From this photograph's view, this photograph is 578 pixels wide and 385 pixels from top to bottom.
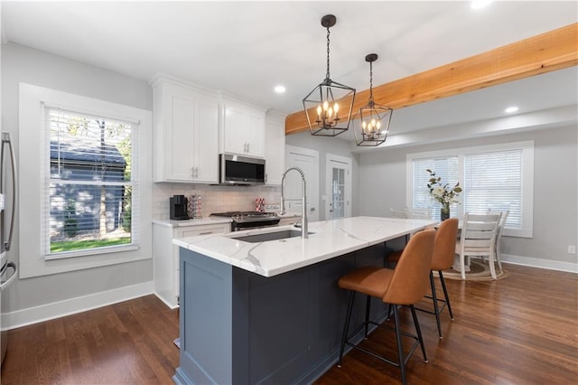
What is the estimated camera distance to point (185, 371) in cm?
169

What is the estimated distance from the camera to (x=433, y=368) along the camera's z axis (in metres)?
1.85

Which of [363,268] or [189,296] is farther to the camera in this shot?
[363,268]

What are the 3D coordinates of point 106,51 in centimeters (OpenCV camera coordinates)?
(-176, -136, 255)

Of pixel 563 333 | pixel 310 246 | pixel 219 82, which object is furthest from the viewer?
pixel 219 82

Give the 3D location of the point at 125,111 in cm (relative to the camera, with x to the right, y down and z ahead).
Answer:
(-188, -93, 304)

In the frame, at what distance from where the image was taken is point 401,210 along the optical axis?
20.2 feet

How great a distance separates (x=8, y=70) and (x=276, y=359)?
3.33 metres

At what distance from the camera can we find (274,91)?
350cm

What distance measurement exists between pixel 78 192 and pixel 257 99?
2432 mm

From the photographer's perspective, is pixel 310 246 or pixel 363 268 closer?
pixel 310 246

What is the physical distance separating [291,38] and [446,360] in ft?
9.28

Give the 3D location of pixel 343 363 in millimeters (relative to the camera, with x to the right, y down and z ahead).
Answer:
(391, 1224, 1896)

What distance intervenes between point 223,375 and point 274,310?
0.40m

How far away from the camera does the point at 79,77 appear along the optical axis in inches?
109

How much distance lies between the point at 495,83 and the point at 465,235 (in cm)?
222

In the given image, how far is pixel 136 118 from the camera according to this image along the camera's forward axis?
3.13 metres

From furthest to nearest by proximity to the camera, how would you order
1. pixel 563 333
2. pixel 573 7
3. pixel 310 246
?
1. pixel 563 333
2. pixel 573 7
3. pixel 310 246

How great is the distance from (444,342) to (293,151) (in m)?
3.75

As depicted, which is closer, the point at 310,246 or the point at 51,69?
the point at 310,246

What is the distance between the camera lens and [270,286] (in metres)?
1.52

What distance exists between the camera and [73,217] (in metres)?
2.75

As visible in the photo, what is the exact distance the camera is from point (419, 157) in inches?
231
